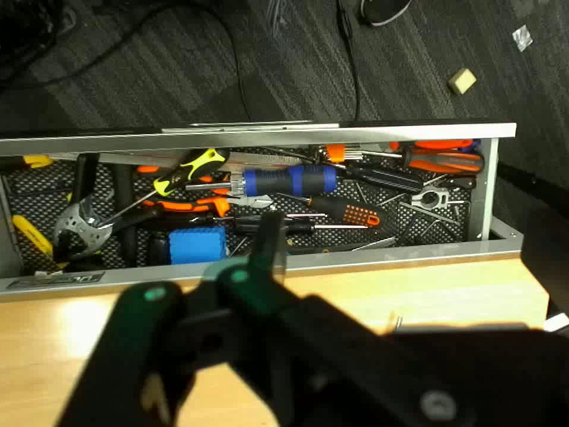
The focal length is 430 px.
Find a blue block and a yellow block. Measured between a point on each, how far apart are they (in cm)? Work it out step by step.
Blue block: at (198, 245), depth ~ 57.1 cm
Yellow block: at (462, 81), depth ~ 157.3 cm
Gap in the image plane ~ 81.3 cm
Depth gap = 157.3 - 57.1 = 100.2 cm
Total distance = sqrt(gap in the image plane**2 + depth gap**2) = sqrt(81.3**2 + 100.2**2) = 129.0 cm
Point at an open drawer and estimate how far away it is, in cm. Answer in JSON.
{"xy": [123, 140], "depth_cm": 50.8}
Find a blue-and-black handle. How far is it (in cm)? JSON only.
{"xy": [291, 179], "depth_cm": 57.4}
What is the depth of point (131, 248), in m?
0.580
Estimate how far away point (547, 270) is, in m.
0.146
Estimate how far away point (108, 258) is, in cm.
58.6
